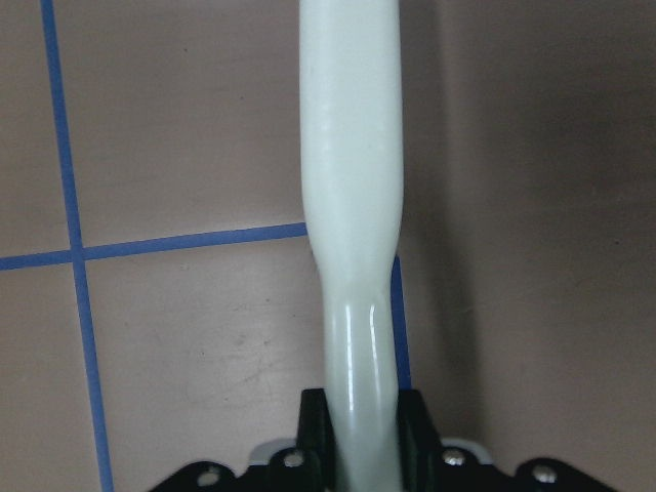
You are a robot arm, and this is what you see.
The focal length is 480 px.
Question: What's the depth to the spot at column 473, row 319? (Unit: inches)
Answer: 13.8 inches

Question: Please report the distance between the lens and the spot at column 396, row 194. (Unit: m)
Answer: 0.166 meters

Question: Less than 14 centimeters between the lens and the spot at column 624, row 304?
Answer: Nope

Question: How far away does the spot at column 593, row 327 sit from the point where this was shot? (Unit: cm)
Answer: 34.6 centimeters

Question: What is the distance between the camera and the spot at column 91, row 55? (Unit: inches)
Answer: 14.2 inches

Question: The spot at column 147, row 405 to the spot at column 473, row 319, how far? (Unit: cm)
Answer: 25.8 centimeters

